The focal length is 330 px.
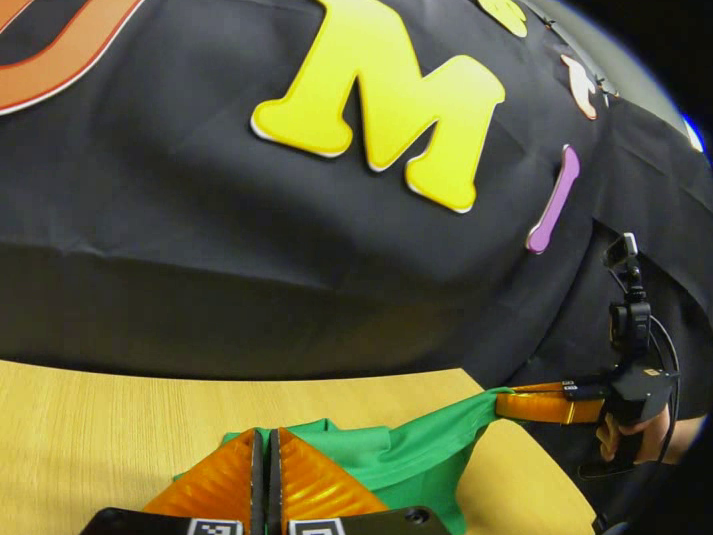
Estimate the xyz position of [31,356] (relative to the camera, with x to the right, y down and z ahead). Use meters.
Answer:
(-0.359, 0.106, 0.205)

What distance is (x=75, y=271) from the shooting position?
21.3cm

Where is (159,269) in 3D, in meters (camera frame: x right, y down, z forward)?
(-0.185, -0.002, 0.263)

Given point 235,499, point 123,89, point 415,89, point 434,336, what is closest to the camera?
point 235,499

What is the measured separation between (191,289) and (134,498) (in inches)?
9.62

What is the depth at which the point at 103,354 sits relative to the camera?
26.0 centimetres

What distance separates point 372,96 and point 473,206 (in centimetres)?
24.8

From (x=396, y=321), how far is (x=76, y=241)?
433 millimetres

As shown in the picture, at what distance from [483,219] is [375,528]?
1.692 ft

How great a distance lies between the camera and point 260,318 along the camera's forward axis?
35.0cm

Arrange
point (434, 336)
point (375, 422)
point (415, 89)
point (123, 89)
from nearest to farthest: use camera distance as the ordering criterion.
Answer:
point (123, 89) → point (415, 89) → point (375, 422) → point (434, 336)

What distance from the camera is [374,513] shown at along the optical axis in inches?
2.39

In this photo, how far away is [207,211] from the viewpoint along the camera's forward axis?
0.27m

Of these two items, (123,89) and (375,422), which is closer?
(123,89)

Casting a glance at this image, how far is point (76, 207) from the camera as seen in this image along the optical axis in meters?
0.20

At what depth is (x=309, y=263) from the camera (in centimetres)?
35.3

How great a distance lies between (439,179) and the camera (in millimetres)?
412

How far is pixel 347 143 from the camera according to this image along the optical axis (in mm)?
323

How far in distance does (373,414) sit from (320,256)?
271 millimetres

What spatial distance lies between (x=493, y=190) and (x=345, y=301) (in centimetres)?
33.1

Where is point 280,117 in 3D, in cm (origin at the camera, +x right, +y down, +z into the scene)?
(-6.2, -16.7, 27.4)

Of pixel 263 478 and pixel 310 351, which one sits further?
pixel 310 351

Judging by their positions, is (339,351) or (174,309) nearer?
(174,309)
